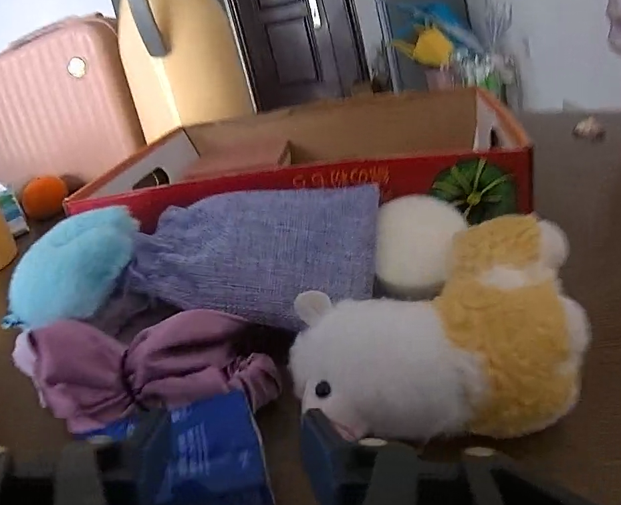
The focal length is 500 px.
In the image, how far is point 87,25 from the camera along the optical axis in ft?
1.785

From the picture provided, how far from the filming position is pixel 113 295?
0.243 meters

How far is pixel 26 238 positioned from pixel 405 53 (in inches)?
101.74

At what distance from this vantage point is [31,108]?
0.585m

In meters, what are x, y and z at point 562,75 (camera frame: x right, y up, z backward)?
(0.825, 0.576, -1.389)

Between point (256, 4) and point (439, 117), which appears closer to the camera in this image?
point (439, 117)

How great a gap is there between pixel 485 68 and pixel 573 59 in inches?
25.17

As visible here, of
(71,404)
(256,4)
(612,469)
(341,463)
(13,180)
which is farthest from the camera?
(256,4)

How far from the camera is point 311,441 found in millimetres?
121

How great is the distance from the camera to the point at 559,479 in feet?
0.509

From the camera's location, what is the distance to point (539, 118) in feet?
1.929

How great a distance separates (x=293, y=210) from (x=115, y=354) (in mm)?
118

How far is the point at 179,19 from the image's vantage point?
493mm

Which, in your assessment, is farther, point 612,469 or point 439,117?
point 439,117

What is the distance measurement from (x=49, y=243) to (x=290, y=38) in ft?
15.604

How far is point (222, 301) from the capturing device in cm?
23.9

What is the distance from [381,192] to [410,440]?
0.517 ft

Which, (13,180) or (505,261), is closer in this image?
(505,261)

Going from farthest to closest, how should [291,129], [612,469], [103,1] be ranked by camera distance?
[103,1] → [291,129] → [612,469]

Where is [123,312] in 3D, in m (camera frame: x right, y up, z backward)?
(-0.097, -0.031, -0.245)

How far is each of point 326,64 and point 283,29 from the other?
1.783ft

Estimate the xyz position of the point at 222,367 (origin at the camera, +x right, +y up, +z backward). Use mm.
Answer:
(-39, -52, -218)

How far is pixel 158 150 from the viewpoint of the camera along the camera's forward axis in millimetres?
476
